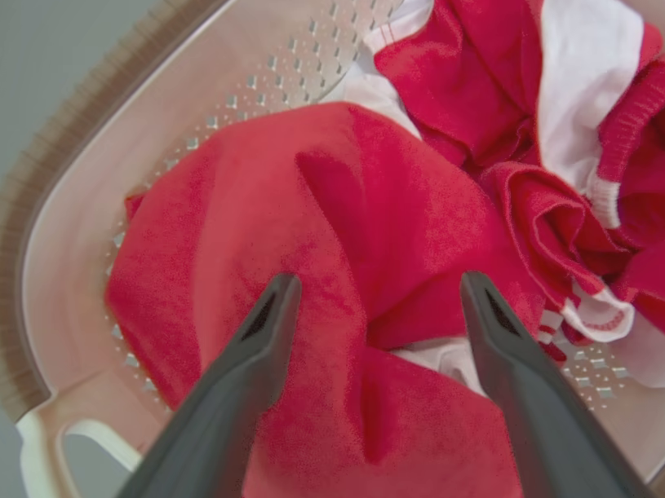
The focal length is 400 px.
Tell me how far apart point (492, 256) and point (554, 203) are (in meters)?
0.032

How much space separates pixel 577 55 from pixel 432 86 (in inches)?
3.64

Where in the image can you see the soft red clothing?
[339,203]

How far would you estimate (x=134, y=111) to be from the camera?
0.154 metres

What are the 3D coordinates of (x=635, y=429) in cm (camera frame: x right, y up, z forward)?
(12.3, -7.4, 14.6)

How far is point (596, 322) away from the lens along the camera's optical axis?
0.143 metres

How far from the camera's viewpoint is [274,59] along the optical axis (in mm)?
192

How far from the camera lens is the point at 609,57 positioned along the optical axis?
0.490 feet

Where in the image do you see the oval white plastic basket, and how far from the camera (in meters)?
(95,186), 0.154 meters

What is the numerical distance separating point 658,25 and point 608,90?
0.185 feet

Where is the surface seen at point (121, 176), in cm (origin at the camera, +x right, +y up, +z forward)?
(-8.2, 2.8, 16.3)

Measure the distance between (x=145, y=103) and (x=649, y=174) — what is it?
21.2 cm

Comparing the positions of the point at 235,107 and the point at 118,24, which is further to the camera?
the point at 118,24

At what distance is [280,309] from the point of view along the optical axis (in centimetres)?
9.3

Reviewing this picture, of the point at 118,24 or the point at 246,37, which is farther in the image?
the point at 118,24

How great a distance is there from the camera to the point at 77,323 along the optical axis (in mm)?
143

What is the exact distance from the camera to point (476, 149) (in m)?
0.224

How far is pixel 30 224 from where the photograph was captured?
0.443 ft

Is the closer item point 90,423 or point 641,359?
point 90,423
